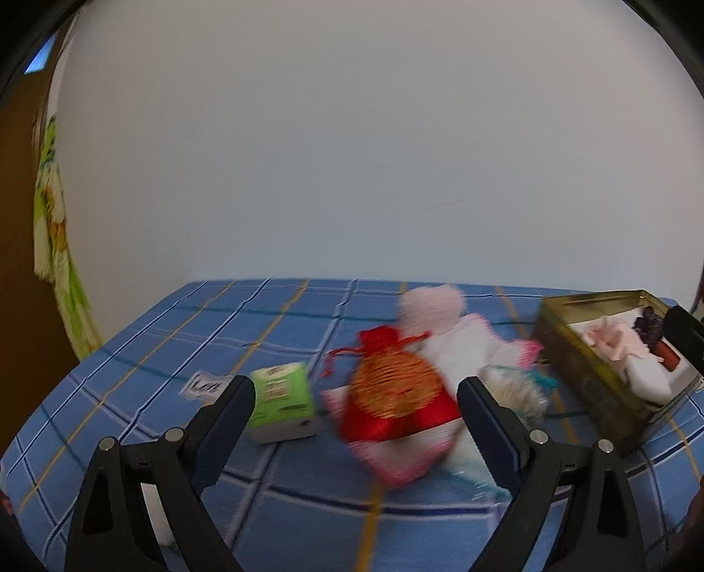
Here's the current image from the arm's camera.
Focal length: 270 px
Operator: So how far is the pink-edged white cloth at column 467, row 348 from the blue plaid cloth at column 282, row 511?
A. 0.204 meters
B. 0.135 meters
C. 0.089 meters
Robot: A.
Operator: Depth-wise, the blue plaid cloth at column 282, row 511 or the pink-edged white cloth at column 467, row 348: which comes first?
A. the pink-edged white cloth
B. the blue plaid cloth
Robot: B.
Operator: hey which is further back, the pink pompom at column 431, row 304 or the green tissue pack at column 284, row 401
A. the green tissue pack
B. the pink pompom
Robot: B.
